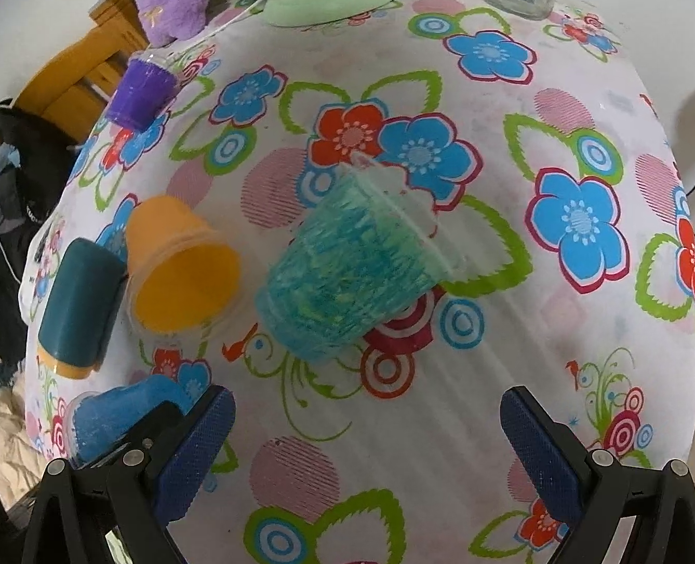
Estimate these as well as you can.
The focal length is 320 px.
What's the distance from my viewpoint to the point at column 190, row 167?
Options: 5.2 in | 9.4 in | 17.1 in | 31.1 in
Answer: 9.4 in
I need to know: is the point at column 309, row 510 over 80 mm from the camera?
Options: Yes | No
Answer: Yes
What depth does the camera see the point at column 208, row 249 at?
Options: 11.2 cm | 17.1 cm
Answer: 17.1 cm
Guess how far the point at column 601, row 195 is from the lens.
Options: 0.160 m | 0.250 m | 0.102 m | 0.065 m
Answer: 0.160 m
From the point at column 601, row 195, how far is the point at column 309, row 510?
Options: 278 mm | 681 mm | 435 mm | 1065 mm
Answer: 278 mm
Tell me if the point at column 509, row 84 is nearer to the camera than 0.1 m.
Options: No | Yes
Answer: No
